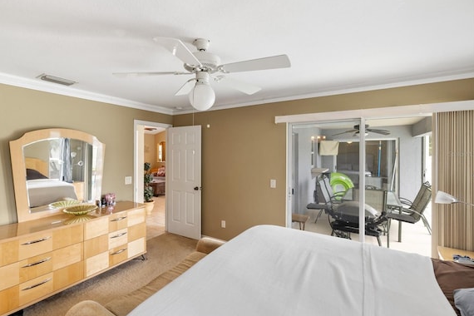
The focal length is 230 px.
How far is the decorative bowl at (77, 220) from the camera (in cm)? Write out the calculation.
Edge pixels: (63, 221), (95, 216)
True size ≈ 38.3 cm
Size in the image = sqrt((95 - 63)^2 + (221 - 216)^2) = 32 px
Depth = focal length * true size / size in the image = 230 * 38.3 / 32 = 275.3 cm
